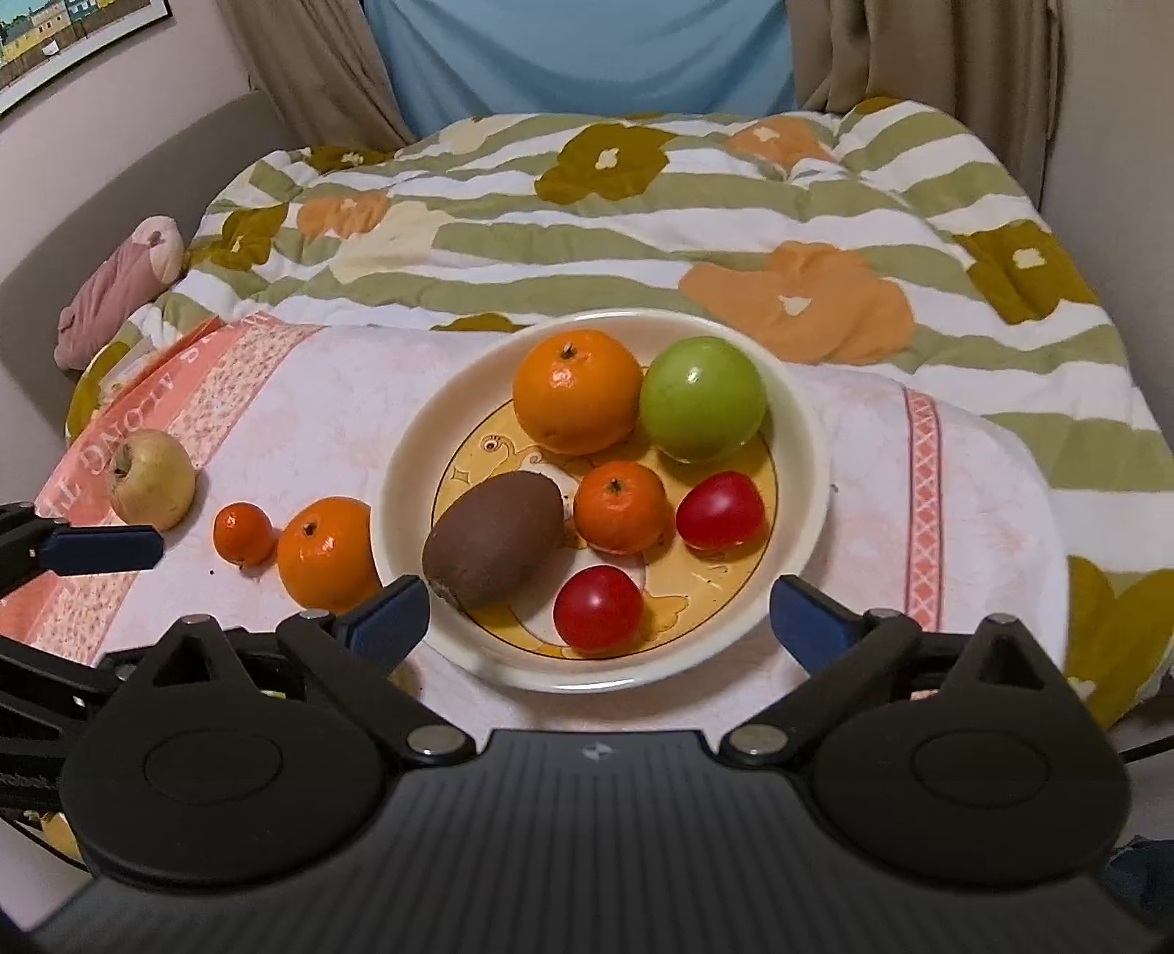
the brown kiwi estimated length - 2.6 in.
farther of the red tomato at column 596, row 604 and the green apple - The green apple.
the flower-patterned quilt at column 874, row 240 distance from lens - 23.7 in.
